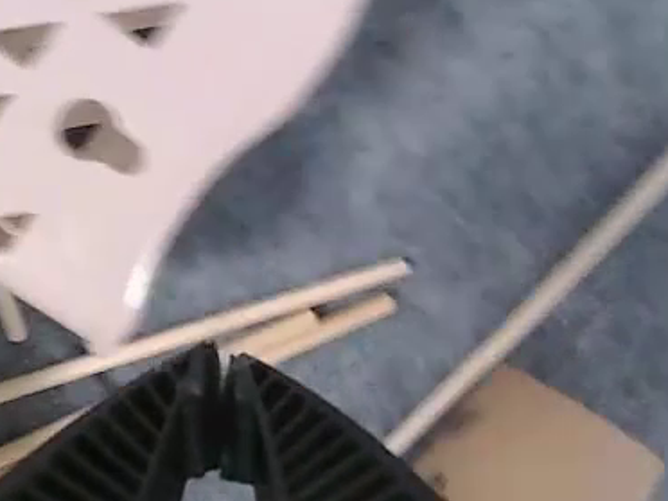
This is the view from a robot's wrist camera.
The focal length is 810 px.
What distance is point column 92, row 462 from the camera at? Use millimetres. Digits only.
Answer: 102
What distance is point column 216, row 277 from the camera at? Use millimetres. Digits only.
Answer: 238
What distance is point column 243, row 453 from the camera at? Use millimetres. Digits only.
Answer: 120
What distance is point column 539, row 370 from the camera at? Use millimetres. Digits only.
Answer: 263
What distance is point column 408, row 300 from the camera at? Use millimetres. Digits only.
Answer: 250
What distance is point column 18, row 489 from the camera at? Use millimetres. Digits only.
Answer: 93
